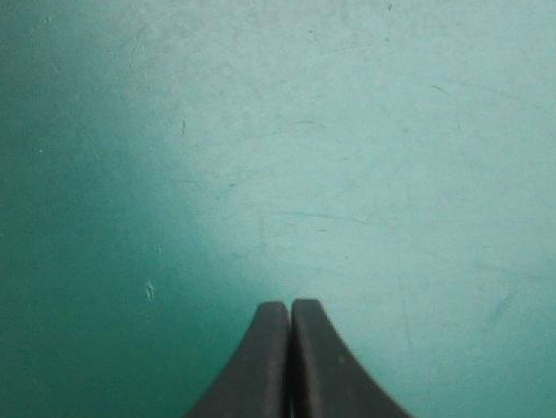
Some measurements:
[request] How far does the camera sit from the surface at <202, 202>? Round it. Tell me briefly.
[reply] Looks like 23 centimeters.
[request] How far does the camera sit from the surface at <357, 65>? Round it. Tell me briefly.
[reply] Looks like 24 centimeters.
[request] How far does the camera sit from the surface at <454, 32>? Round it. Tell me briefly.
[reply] Looks like 25 centimeters.
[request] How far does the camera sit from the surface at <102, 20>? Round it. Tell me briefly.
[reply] Looks like 24 centimeters.
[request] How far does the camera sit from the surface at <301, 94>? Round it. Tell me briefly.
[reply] Looks like 24 centimeters.
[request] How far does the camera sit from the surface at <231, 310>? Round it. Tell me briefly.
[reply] Looks like 22 centimeters.
